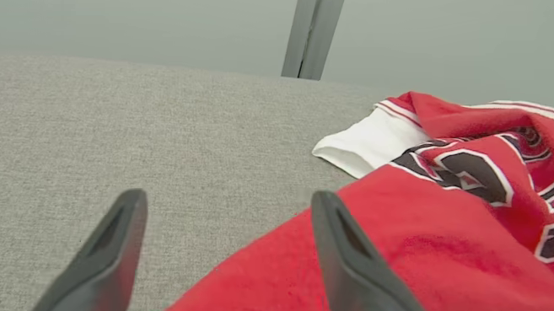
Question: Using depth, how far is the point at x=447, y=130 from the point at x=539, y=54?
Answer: about 0.623 m

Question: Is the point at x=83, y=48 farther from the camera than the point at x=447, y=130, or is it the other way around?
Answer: the point at x=83, y=48

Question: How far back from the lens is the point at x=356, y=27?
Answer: about 0.724 m

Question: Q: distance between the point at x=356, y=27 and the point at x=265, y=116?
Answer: about 0.445 m

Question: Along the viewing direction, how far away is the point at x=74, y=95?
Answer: about 0.319 m

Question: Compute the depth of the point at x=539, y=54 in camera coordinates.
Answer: about 0.810 m

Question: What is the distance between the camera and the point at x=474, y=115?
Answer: about 0.310 m

